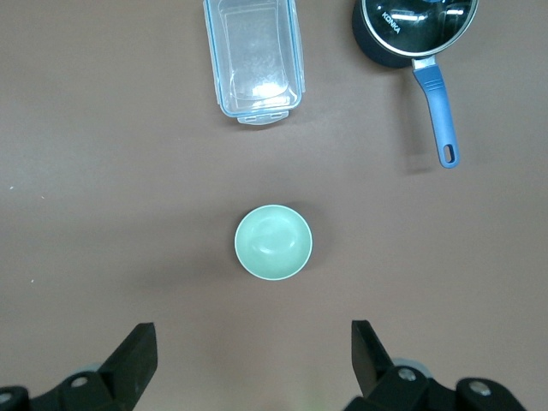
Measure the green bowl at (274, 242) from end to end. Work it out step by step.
Physical size ≈ 13.7 cm
Edge pixels: (235, 242), (312, 242)
Size in the image = 312 - 235 = 77 px
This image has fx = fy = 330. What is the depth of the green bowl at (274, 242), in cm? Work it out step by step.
Distance from the camera = focal length · physical size / size in the image = 330 · 13.7 / 77 = 58.7 cm
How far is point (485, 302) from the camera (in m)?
0.64
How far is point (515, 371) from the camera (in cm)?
65.6
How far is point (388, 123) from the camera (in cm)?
58.7
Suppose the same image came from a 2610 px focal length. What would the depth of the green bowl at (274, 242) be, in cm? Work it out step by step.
Distance from the camera = focal length · physical size / size in the image = 2610 · 13.7 / 77 = 464.4 cm
